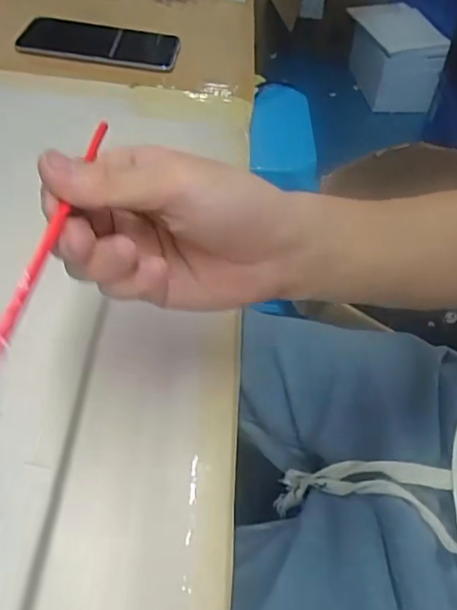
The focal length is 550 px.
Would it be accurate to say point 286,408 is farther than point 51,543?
Yes

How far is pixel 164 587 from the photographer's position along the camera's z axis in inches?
10.47

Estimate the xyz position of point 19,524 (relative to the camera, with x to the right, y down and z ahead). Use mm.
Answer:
(-99, 103, 279)

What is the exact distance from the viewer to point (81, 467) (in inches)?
11.69

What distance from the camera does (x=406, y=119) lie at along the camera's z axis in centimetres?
178.0

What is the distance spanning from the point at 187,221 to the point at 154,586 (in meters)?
0.17

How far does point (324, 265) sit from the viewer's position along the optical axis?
11.14 inches

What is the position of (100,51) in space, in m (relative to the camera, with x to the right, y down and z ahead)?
(-0.131, -0.258, 0.545)

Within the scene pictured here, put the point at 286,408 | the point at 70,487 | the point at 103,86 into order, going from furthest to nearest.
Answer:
1. the point at 286,408
2. the point at 103,86
3. the point at 70,487

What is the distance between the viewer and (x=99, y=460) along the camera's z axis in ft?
0.98

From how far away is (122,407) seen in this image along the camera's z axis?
31.3cm

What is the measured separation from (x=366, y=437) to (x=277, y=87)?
2.416 feet

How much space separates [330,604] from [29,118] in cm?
45.8

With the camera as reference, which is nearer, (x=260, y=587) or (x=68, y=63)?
(x=260, y=587)

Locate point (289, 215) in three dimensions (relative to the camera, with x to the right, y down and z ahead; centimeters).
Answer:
(3.0, -4.3, 26.3)

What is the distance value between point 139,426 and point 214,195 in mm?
139

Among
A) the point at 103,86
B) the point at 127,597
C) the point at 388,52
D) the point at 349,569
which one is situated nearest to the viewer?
the point at 127,597

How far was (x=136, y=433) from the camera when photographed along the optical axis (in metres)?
0.31

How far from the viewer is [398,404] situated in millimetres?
517

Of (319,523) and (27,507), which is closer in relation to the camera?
(27,507)

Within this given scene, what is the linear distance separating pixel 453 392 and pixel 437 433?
0.04 m

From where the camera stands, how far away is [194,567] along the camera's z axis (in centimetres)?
27.1

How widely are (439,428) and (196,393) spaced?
11.04 inches
